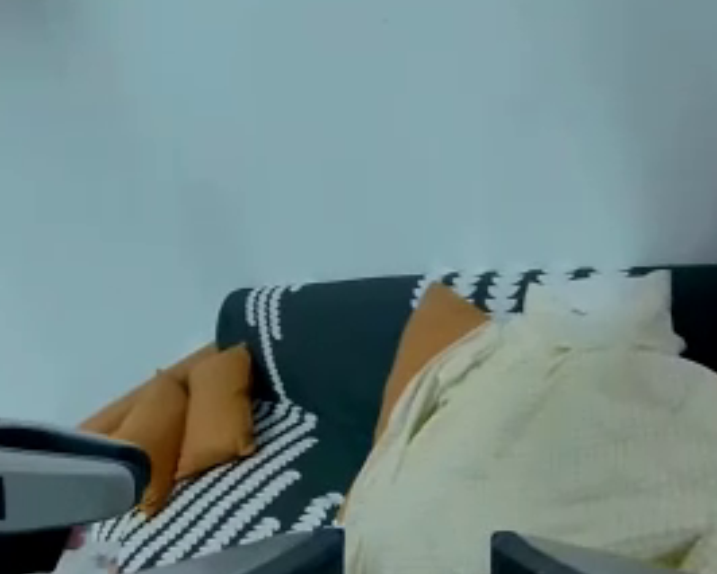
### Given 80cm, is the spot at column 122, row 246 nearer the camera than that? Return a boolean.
false

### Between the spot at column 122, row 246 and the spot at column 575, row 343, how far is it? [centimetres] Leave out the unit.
176.5

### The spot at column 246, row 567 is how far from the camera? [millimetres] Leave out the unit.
68

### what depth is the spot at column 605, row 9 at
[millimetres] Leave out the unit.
325

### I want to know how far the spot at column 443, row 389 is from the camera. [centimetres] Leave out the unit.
38.4

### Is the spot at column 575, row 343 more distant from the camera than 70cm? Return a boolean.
false

